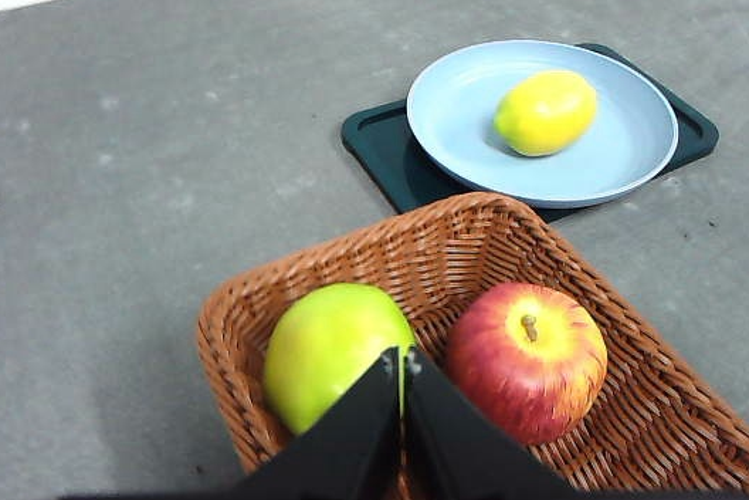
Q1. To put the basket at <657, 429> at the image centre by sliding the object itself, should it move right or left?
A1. Left

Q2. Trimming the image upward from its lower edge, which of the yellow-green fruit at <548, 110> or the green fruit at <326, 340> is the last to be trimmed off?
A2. The yellow-green fruit

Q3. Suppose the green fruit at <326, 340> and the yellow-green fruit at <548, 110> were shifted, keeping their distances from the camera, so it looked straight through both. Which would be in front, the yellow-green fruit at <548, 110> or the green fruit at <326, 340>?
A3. The green fruit

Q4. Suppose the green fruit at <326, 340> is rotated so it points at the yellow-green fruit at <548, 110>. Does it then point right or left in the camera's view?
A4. Right

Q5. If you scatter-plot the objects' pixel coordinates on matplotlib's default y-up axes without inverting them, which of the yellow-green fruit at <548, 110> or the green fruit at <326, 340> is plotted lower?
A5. The yellow-green fruit

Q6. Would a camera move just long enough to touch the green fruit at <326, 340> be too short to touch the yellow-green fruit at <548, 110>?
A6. Yes

